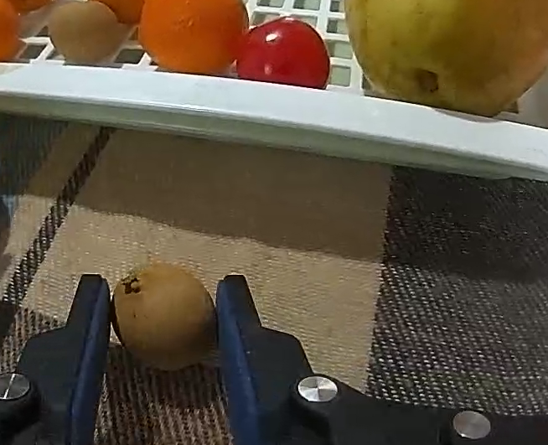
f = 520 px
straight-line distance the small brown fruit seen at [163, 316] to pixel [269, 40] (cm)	8.6
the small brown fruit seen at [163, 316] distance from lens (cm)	11.1
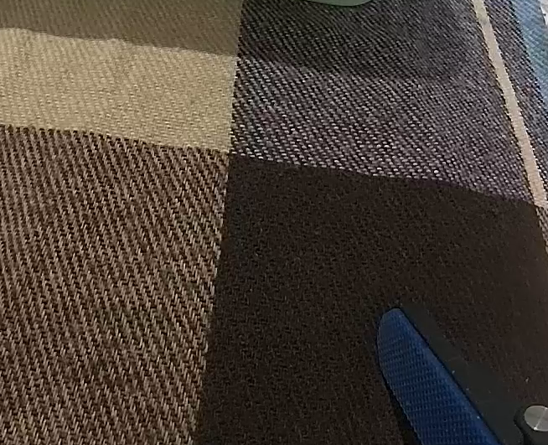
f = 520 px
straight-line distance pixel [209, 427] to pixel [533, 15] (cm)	20.2
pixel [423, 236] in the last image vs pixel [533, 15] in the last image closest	pixel [423, 236] in the last image
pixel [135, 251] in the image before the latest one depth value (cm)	14.6
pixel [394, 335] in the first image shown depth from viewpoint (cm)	13.2
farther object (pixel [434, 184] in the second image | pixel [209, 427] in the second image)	pixel [434, 184] in the second image
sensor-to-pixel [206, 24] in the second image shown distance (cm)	16.1
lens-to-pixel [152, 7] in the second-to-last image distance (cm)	15.6
